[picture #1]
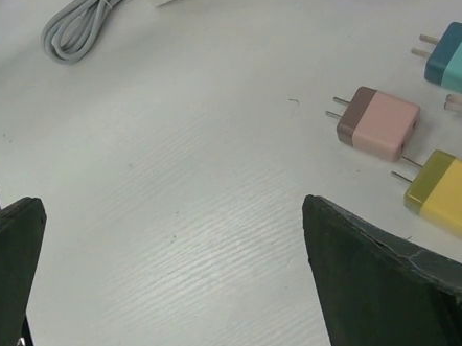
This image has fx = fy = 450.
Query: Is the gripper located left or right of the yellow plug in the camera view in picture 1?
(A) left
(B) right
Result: A
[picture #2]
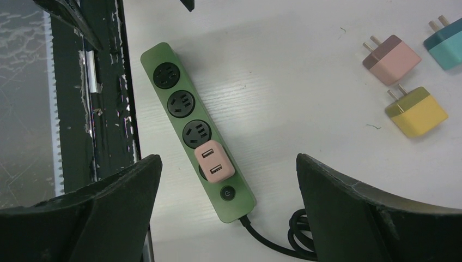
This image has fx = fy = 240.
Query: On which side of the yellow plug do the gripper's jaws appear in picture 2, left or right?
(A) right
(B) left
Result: B
